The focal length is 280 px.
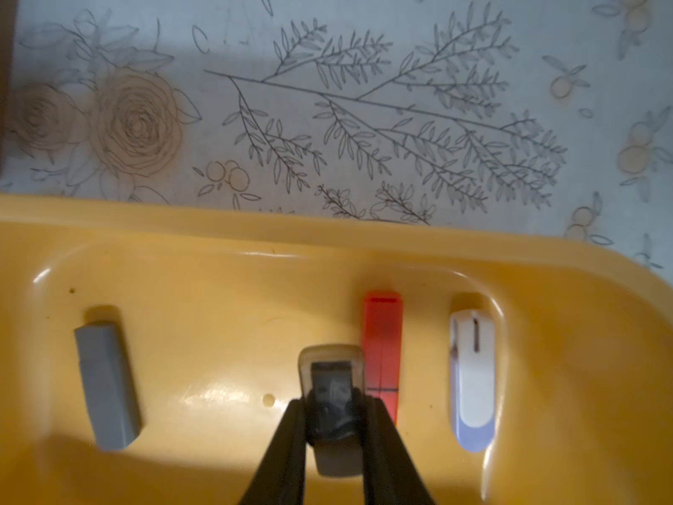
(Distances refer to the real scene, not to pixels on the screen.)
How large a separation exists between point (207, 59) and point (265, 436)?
0.526ft

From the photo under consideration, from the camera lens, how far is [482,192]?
0.12 m

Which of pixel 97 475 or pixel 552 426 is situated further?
pixel 97 475

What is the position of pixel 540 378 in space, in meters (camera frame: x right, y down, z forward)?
(0.084, 0.049, 0.117)

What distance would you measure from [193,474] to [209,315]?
7.7 centimetres

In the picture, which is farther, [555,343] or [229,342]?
[229,342]

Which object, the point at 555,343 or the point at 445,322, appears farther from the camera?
the point at 445,322

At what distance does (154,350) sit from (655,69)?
0.25 m

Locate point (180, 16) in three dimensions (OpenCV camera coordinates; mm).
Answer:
(-65, -91, 116)

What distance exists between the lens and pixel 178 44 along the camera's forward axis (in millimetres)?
118

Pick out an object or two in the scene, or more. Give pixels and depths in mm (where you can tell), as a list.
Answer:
- grey clear-capped drive (331, 367)
- grey usb flash drive (107, 385): 126 mm

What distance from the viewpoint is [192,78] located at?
11.9cm

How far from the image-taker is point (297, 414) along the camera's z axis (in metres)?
0.08

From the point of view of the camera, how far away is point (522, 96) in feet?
0.39

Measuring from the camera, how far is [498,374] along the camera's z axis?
0.13m

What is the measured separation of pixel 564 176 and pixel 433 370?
0.10 metres

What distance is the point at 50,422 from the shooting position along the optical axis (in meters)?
0.14

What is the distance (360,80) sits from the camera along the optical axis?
119 millimetres
